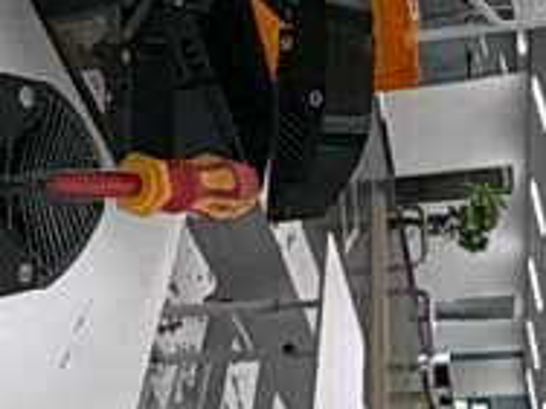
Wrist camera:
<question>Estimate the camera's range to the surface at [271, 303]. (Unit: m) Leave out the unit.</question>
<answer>1.99</answer>
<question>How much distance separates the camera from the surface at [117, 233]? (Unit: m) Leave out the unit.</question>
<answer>0.67</answer>
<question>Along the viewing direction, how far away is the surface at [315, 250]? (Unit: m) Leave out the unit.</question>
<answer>5.50</answer>
